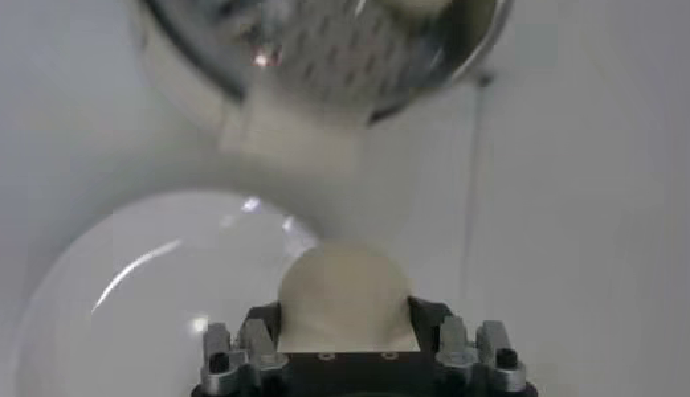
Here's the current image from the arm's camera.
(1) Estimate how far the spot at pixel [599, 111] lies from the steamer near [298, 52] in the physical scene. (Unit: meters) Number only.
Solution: 0.327
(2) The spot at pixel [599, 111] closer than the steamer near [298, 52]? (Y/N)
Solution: N
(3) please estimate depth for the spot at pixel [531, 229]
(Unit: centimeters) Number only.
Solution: 51.1
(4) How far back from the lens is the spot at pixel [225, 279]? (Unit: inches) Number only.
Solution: 17.3
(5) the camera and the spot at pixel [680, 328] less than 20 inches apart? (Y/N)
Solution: Y
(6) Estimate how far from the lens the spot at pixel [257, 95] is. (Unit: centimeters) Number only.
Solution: 26.8
